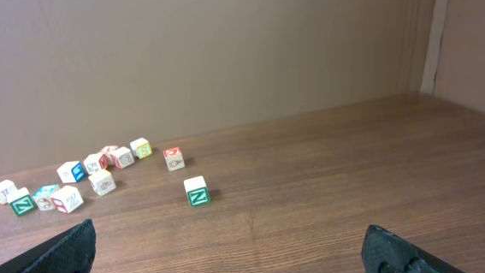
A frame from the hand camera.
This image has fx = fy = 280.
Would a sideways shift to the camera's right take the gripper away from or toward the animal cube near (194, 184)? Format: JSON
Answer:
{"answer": "away from"}
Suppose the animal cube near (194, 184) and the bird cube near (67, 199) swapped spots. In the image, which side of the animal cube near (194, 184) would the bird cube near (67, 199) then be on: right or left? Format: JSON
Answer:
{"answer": "right"}
